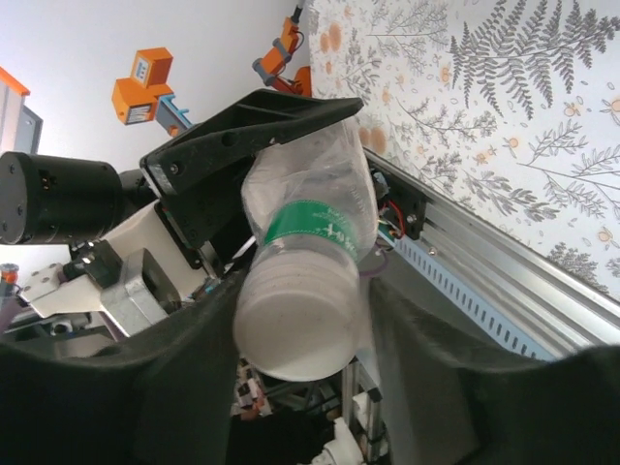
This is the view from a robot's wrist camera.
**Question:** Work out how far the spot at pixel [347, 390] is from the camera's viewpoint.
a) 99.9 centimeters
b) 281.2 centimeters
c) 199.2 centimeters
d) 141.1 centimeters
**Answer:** a

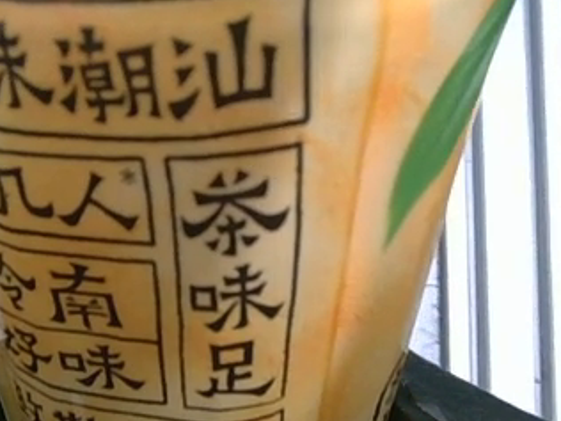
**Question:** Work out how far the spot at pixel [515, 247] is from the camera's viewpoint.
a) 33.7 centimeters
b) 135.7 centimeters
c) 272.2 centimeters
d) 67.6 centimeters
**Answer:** a

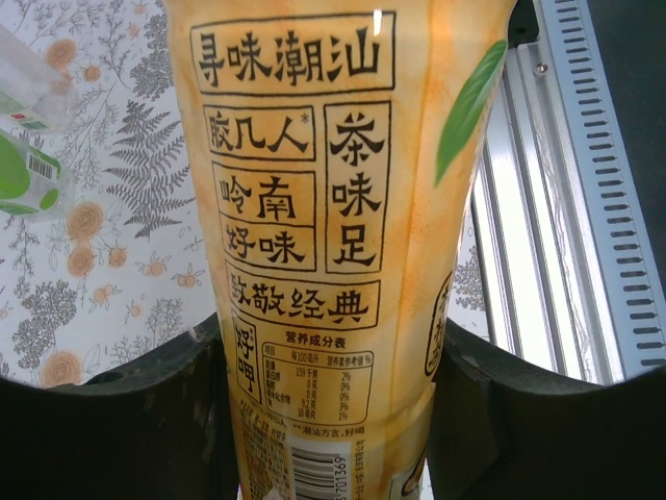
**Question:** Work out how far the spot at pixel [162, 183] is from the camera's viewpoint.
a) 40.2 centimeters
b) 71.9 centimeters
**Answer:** a

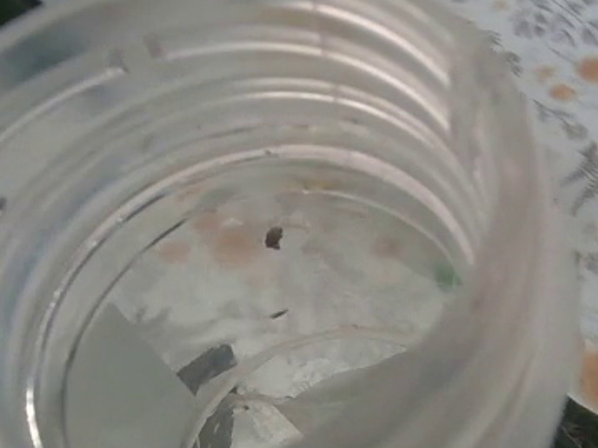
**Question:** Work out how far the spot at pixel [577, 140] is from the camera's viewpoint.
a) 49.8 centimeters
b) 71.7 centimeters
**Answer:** a

